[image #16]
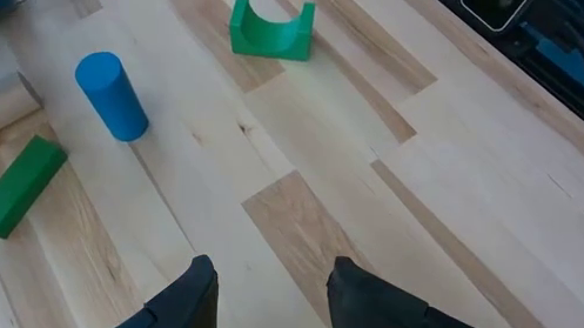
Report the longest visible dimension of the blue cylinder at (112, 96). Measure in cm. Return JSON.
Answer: {"answer_cm": 6.5}
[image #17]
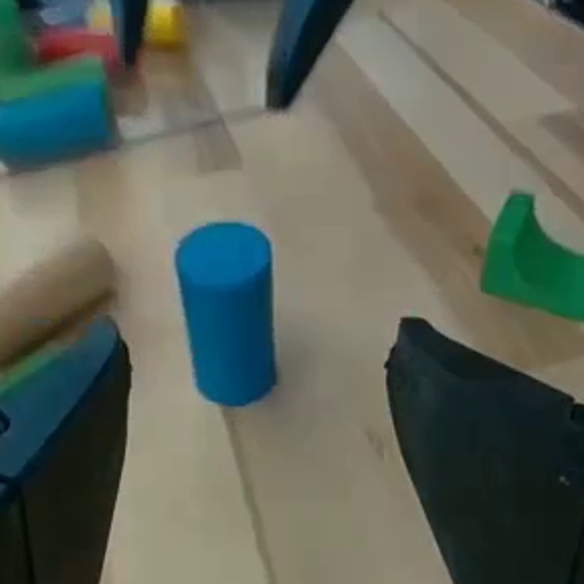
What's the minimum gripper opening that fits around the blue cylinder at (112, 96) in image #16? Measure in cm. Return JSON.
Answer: {"answer_cm": 2.8}
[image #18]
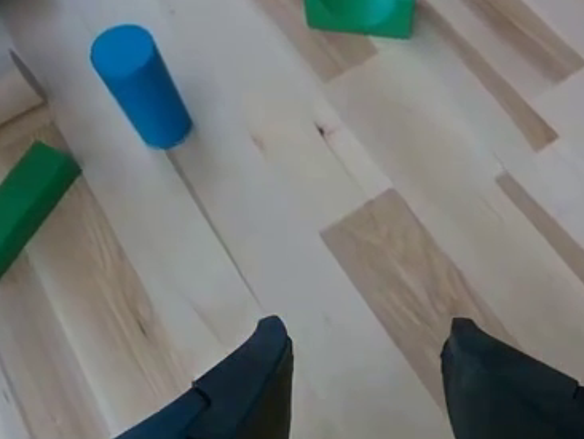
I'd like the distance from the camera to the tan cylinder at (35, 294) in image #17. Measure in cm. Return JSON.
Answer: {"answer_cm": 25.0}
